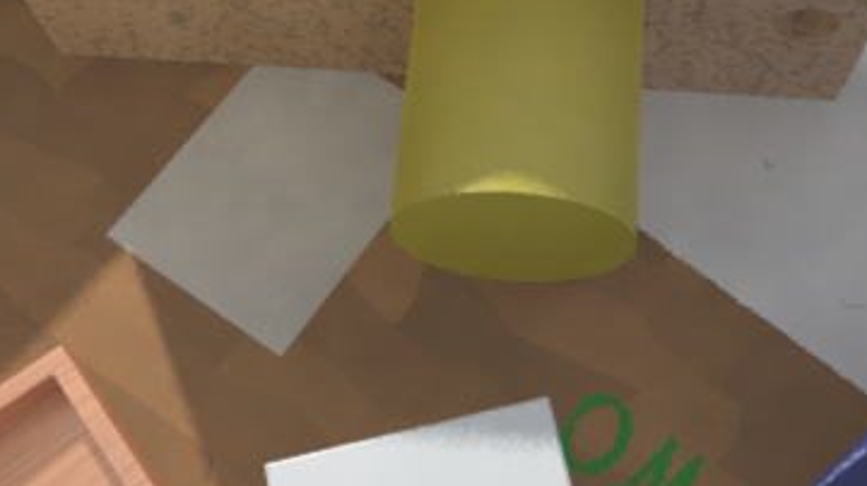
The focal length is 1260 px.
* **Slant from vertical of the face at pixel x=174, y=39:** 0 degrees
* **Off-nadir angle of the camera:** 21 degrees
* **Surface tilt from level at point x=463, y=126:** 25 degrees
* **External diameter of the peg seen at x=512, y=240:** 2 inches
